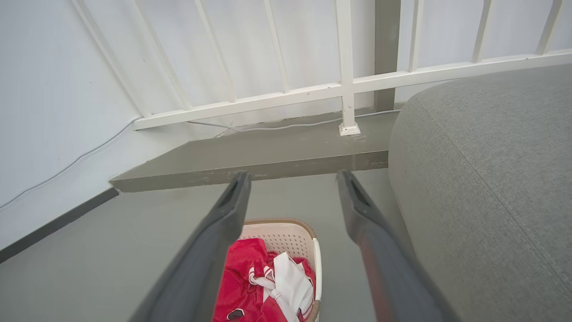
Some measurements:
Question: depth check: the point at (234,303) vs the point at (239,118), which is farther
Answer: point at (239,118)

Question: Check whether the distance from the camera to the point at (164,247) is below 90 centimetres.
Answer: yep

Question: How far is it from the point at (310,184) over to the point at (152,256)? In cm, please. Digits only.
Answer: 54.1

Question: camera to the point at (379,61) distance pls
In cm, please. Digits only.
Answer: 85.5

